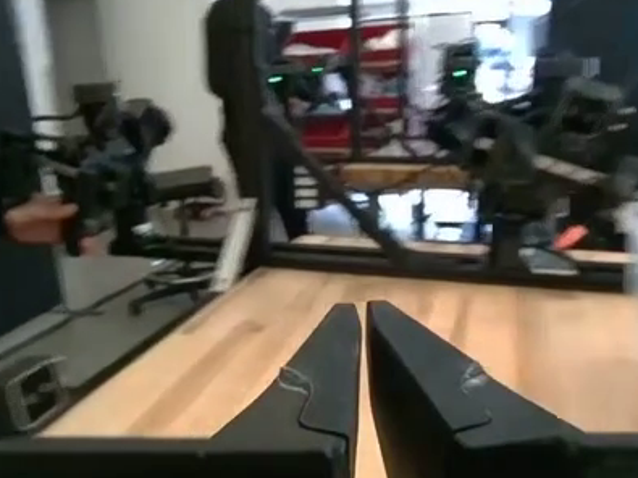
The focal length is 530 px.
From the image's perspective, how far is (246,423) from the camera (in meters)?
0.062

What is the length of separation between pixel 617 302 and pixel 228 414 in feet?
1.496

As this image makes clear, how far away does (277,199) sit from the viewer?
0.751 m

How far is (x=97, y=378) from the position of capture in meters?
0.481

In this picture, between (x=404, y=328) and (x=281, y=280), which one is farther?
(x=281, y=280)

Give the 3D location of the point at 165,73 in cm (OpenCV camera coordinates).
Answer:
(-93.2, -100.8, 319.7)

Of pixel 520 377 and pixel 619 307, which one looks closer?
pixel 520 377

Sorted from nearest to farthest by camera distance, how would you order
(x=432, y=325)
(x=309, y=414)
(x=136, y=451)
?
(x=136, y=451) → (x=309, y=414) → (x=432, y=325)

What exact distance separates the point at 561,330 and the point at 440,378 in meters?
0.526

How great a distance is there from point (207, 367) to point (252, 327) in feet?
0.292

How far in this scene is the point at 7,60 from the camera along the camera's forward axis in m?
1.701

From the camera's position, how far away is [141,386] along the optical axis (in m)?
0.474

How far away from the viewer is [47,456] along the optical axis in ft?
0.118

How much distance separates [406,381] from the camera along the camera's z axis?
80 millimetres

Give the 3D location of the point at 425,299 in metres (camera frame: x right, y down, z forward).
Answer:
(0.129, 0.073, 0.634)

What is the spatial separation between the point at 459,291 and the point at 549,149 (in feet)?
0.719

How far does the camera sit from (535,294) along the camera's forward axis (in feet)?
2.061
